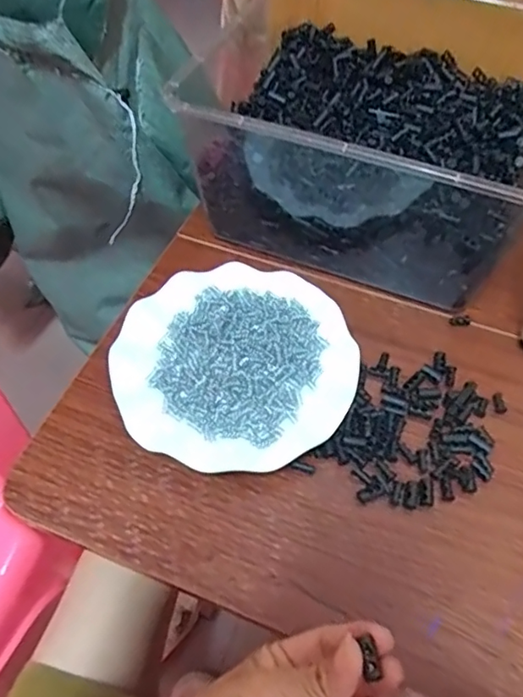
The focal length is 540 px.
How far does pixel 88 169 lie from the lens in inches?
21.56

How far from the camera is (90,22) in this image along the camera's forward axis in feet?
2.078

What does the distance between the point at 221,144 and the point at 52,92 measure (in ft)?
0.573

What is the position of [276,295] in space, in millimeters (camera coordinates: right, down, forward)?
(12, -44, 455)

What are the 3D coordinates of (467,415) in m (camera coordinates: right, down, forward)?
(0.156, 0.051, 0.413)

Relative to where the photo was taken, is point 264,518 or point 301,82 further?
point 301,82

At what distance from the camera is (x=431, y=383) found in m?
0.428

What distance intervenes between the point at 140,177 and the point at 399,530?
0.404 meters

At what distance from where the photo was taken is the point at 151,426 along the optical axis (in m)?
0.382

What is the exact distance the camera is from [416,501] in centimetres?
37.5

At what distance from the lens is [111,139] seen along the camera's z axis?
52.2cm

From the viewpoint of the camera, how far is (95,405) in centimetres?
41.2

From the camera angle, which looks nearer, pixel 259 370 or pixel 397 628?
pixel 397 628

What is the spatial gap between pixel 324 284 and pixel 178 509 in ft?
0.759

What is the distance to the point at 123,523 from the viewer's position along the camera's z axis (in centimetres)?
36.5

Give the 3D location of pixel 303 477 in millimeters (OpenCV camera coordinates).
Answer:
(30, 93, 390)

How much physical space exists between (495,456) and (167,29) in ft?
1.910

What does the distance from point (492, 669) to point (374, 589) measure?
0.259ft

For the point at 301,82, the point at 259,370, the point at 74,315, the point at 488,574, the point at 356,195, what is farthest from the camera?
the point at 74,315

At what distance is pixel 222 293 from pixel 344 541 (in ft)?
0.707

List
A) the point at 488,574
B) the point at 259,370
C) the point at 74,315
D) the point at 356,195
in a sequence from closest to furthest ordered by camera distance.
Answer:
1. the point at 488,574
2. the point at 259,370
3. the point at 356,195
4. the point at 74,315

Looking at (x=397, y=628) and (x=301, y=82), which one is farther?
(x=301, y=82)

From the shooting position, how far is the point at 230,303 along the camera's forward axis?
44.8 centimetres
